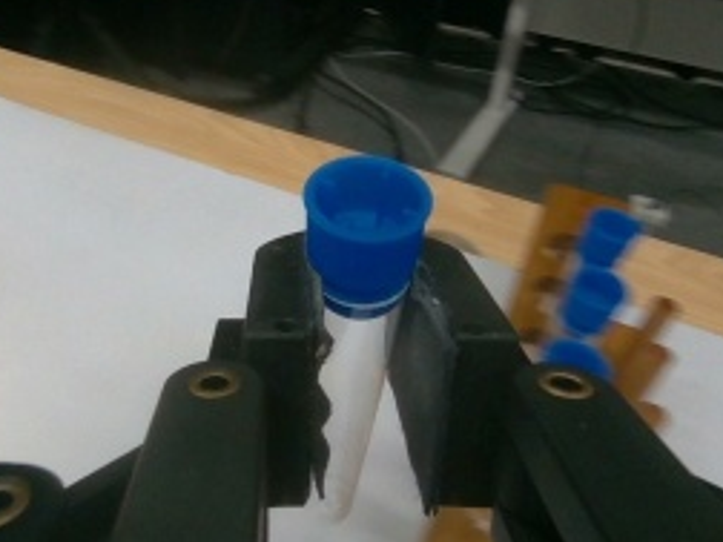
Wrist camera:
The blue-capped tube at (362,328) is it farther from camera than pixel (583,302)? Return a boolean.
False
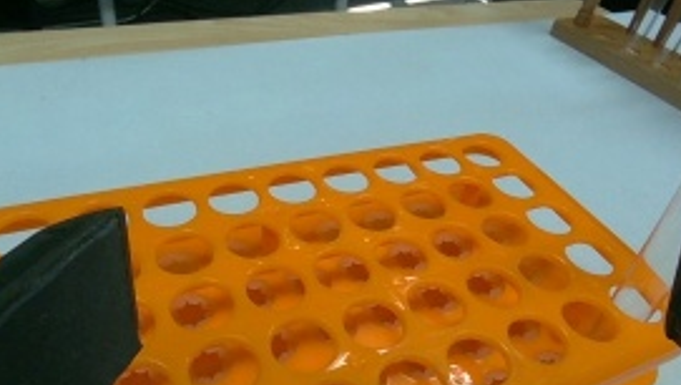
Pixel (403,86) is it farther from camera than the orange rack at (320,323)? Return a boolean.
True
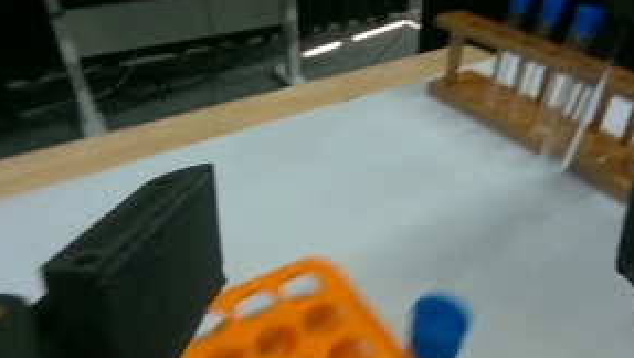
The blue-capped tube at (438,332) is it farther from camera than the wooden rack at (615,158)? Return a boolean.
False
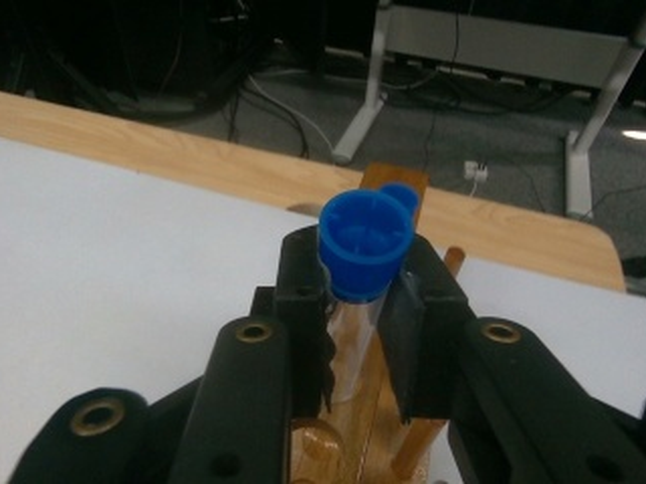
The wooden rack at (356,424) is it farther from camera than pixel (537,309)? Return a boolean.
False
